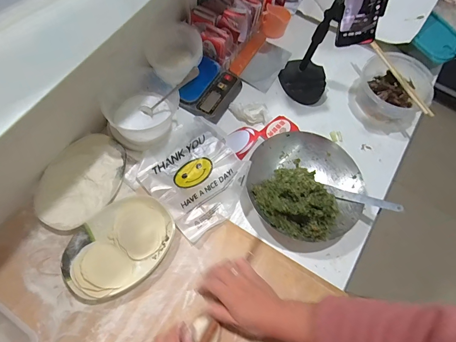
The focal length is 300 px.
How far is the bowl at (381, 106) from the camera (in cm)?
66.4
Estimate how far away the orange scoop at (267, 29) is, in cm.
73.4
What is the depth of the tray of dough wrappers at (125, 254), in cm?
52.1
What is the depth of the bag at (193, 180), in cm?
59.5
